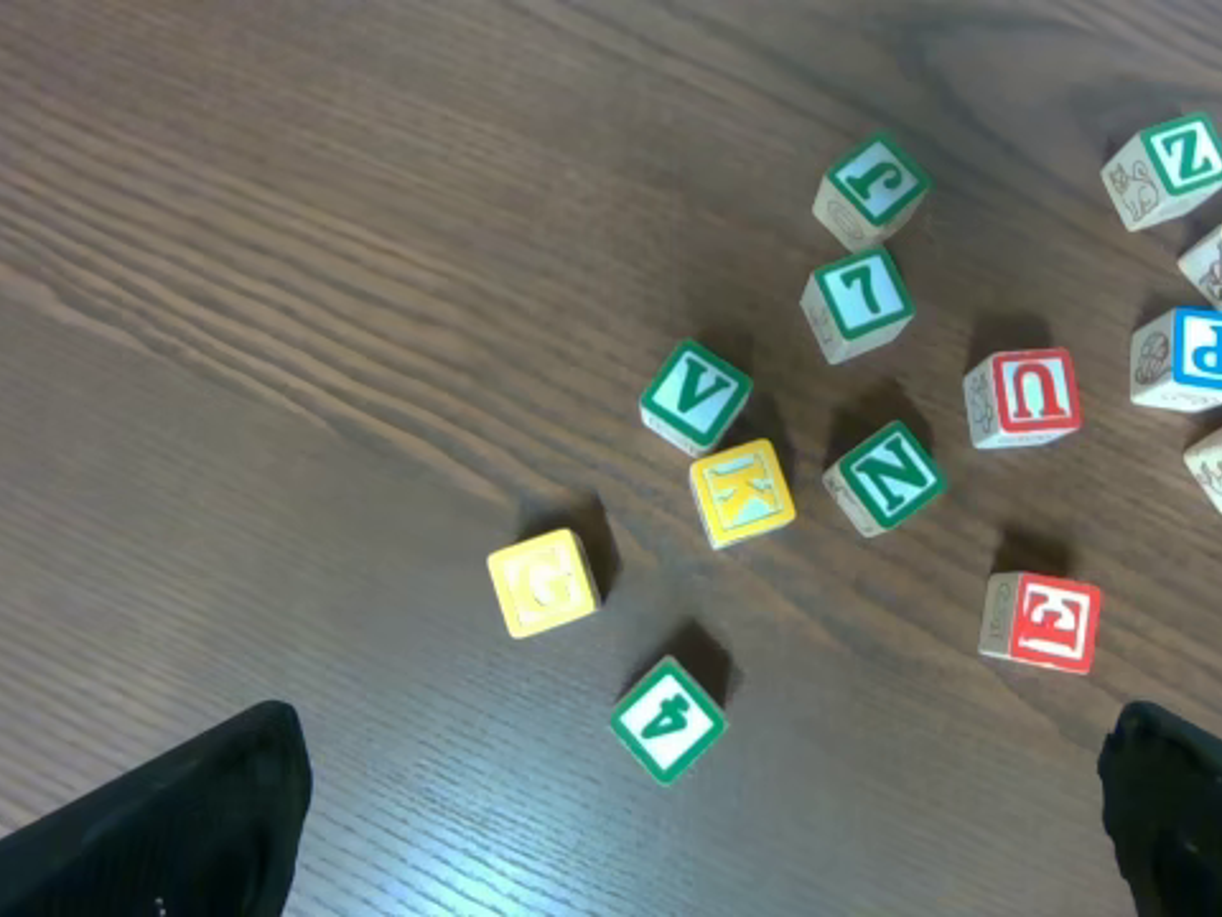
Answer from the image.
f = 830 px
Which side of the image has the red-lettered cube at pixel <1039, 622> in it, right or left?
right
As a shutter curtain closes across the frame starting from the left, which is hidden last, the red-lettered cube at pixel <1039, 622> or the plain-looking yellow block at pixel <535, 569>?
the red-lettered cube
